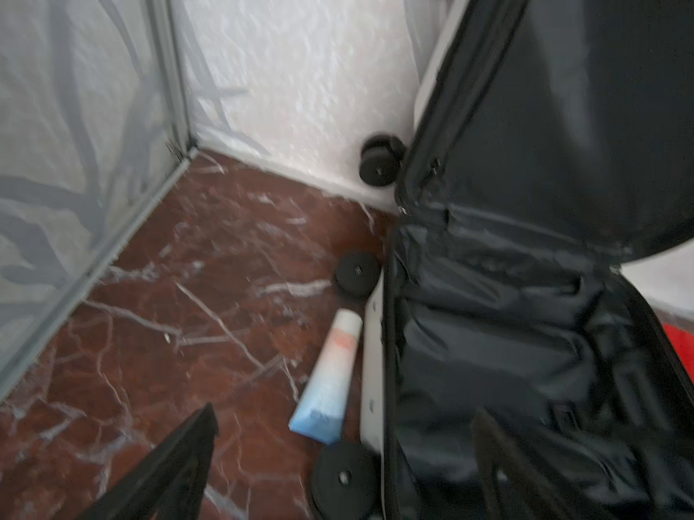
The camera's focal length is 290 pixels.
[request] Estimate the true distance between the point at x=594, y=56 and the point at x=402, y=380. (in inches)
[reply] approx 13.4 in
[request] Tell me whether the point at x=429, y=476 is closer to the camera than the point at x=592, y=320.
[reply] yes
[request] camera to the point at x=656, y=121 distance pls
(in inches)
[reply] Looks like 11.0 in.
[request] Say the depth of the point at x=402, y=380. (in inches)
[reply] 13.5 in, roughly.
[request] Estimate the distance between the camera and the point at x=252, y=273. (in inches)
[reply] About 15.0 in.
[request] Does the point at x=594, y=56 or the point at x=640, y=215 sit farther from the camera?
[reply] The point at x=640, y=215 is further.
